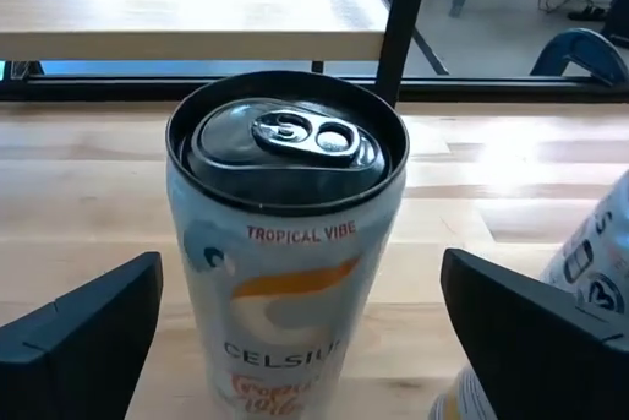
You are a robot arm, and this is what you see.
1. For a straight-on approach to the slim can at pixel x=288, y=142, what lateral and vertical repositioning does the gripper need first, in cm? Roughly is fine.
left 0 cm, up 4 cm
